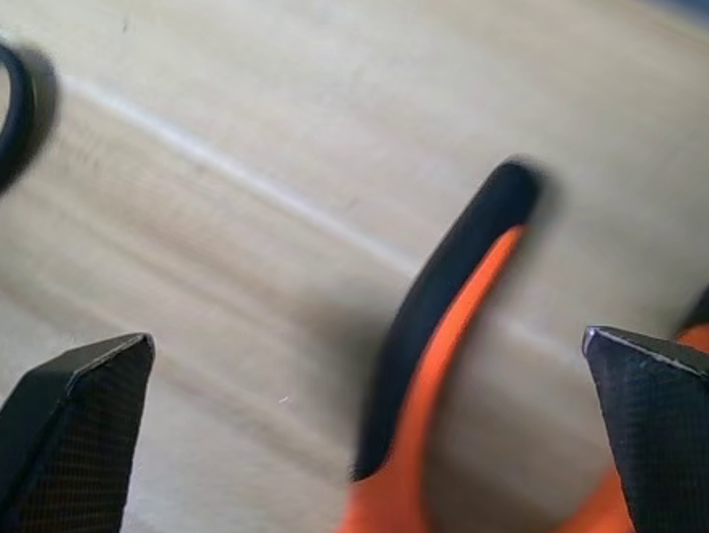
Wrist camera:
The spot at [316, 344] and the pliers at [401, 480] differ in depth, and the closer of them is the pliers at [401, 480].
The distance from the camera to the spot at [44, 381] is 7.1 cm.
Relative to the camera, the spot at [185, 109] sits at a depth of 16.7 cm.
